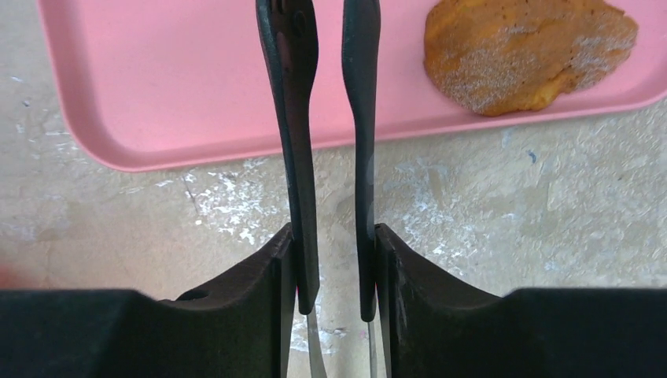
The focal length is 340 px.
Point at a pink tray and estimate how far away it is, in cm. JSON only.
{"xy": [158, 61], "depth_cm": 17.2}
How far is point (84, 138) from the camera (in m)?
0.171
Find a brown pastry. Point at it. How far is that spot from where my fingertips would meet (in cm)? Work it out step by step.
Where the fingertips would meet: at (336, 229), depth ~ 15.0 cm
Brown pastry: at (517, 51), depth ~ 14.5 cm
Forward = object depth - fingertip depth = 14.5 - 15.0 = -0.5 cm
Right of the fingertips ~ 7.8 cm
Down from the fingertips ~ -7.6 cm
Total distance = sqrt(forward**2 + right**2 + down**2) = sqrt((-0.5)**2 + 7.8**2 + (-7.6)**2) = 10.9 cm
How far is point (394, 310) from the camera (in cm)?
9.3
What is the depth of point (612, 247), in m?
0.183
